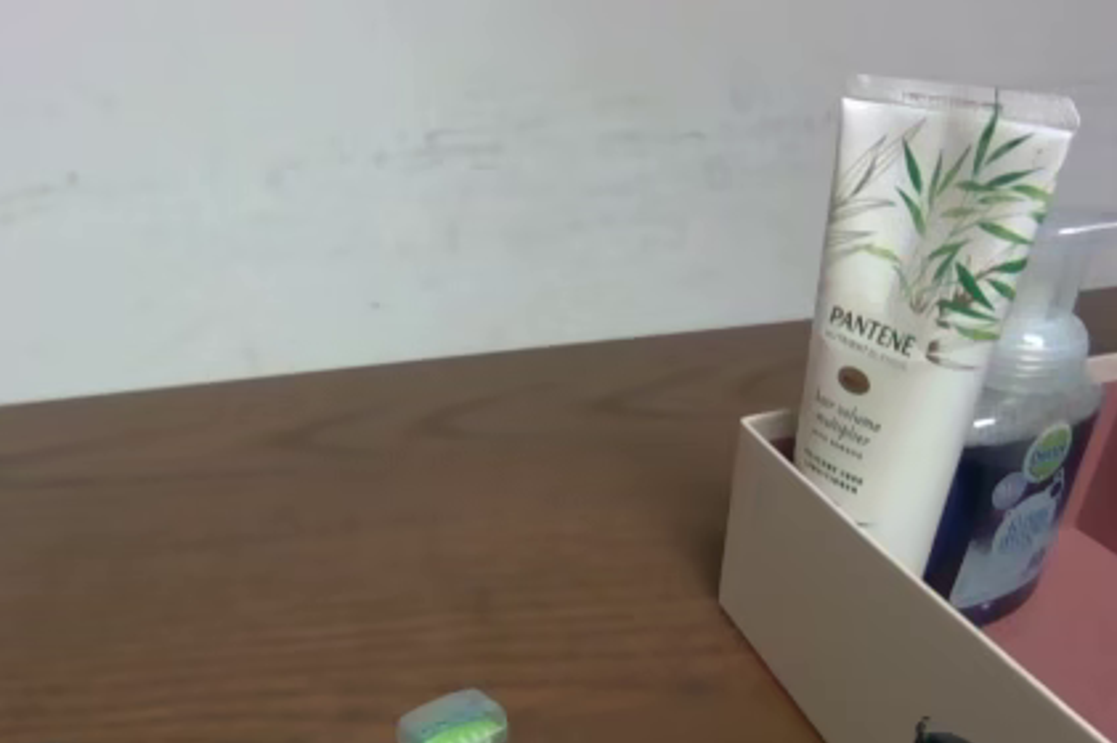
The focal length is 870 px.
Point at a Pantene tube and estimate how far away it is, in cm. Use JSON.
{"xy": [951, 149], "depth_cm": 23.8}
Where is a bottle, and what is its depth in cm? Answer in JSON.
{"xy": [1033, 423], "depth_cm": 30.2}
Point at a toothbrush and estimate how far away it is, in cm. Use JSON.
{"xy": [455, 728], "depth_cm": 31.8}
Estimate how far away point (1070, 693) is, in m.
0.326
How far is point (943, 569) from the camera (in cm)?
32.7
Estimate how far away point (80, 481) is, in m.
0.503
